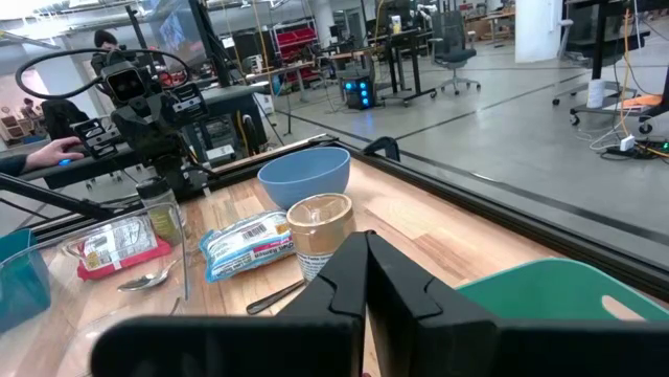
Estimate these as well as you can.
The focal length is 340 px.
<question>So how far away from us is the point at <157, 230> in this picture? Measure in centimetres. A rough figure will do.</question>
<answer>52 cm</answer>
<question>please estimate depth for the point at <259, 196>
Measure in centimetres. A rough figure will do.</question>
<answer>66 cm</answer>
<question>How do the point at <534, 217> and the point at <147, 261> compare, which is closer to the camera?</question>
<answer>the point at <534, 217></answer>
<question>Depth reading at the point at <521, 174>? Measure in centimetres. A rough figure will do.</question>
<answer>248 cm</answer>
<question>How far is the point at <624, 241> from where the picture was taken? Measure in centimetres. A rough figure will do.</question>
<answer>164 cm</answer>
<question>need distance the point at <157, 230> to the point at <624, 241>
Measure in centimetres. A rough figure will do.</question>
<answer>203 cm</answer>
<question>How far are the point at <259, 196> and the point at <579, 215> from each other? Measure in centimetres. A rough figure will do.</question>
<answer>197 cm</answer>
